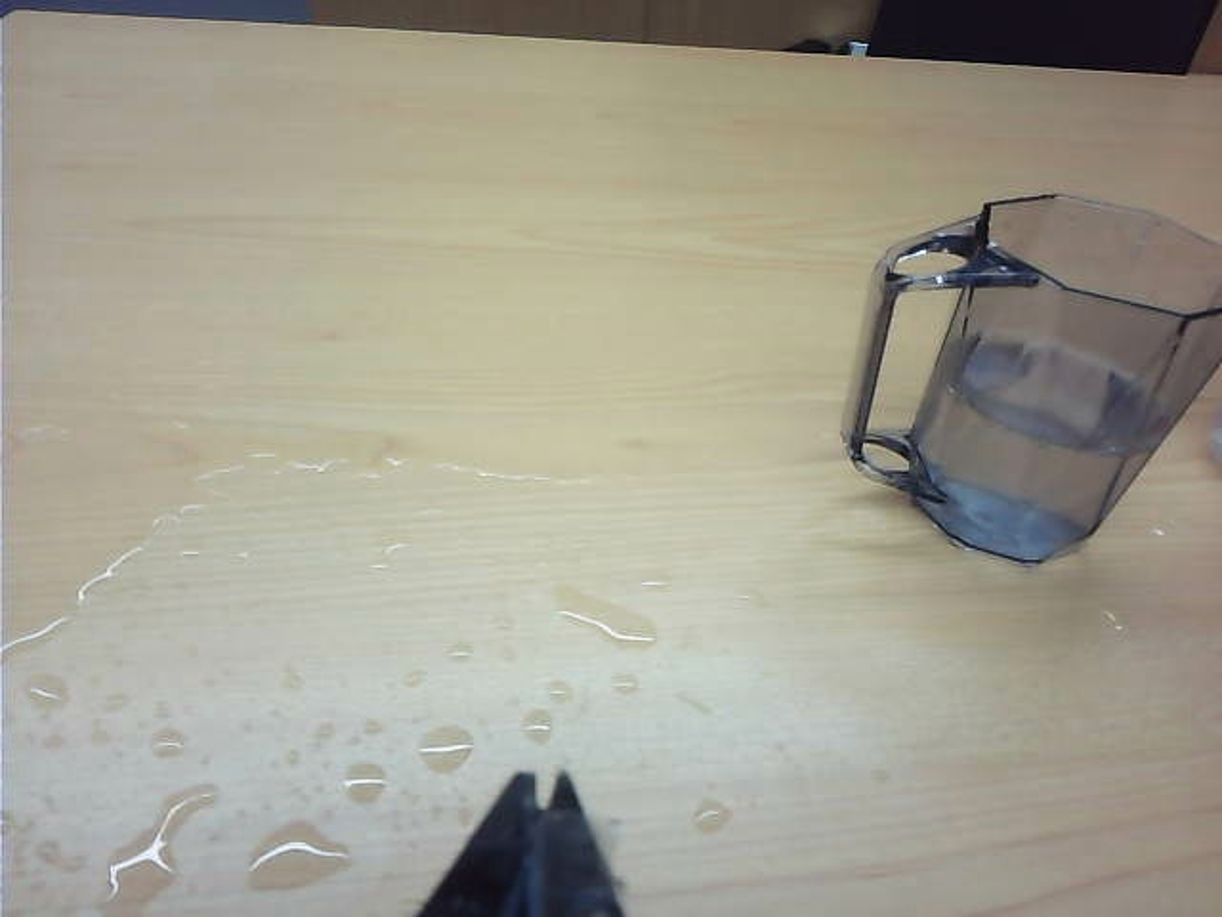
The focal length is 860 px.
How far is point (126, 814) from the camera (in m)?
0.208
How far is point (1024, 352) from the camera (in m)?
0.255
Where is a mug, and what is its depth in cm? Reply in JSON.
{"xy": [1041, 373], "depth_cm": 25.5}
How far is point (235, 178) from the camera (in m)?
0.507
